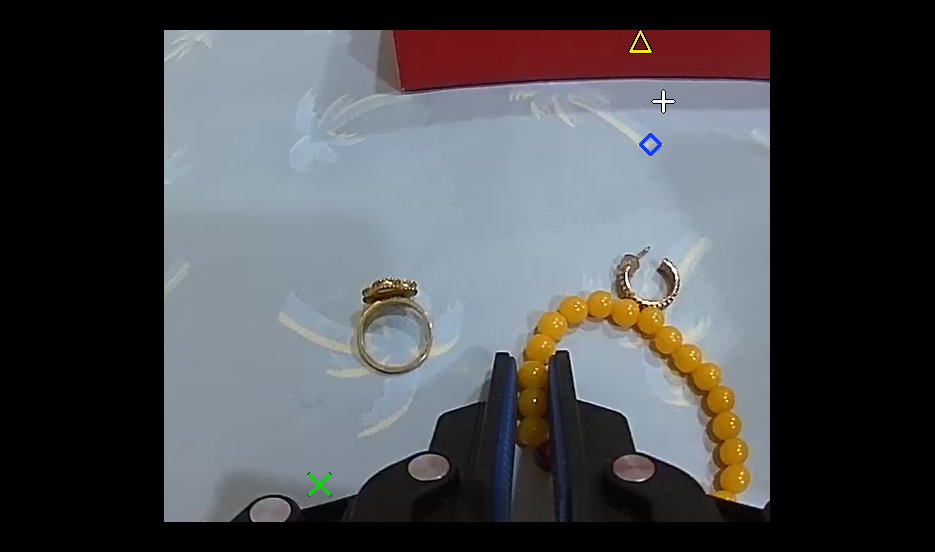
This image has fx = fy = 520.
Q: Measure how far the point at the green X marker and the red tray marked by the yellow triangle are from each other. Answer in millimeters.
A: I'd say 179 mm.
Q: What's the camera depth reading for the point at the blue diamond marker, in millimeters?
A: Roughly 169 mm.
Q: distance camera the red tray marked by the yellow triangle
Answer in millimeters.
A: I'd estimate 170 mm.
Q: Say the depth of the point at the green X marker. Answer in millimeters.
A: Looks like 116 mm.
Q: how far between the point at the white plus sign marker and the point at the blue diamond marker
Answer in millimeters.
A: Best guess: 27 mm.
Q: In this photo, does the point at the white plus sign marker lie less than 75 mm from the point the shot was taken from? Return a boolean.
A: False
